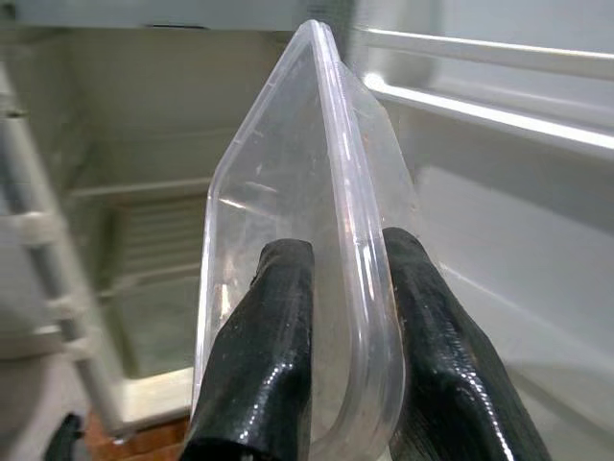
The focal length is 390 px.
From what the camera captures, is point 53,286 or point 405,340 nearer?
point 405,340

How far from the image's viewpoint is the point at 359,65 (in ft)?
1.245

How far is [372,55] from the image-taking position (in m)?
0.383

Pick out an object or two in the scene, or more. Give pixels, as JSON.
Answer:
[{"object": "clear plastic container", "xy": [288, 192]}]

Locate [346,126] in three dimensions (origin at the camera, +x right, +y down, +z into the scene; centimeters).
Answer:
(1.0, -2.4, 9.5)

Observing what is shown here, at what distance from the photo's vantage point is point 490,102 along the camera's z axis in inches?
12.36

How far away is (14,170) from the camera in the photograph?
423 mm

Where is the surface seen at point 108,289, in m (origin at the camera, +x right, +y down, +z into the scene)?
(-0.309, 0.102, 0.605)

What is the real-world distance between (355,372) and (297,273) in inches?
0.77

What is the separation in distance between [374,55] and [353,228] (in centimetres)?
35.7

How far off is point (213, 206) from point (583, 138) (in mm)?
245

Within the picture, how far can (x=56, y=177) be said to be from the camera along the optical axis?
1.703 feet

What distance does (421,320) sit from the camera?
0.062 metres

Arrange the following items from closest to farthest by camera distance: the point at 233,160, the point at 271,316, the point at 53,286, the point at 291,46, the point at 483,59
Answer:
the point at 271,316 < the point at 291,46 < the point at 233,160 < the point at 483,59 < the point at 53,286

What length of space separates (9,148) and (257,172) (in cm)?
37.7

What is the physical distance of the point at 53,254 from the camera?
48.7 cm

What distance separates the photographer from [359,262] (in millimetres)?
72

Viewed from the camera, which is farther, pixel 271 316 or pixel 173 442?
pixel 173 442
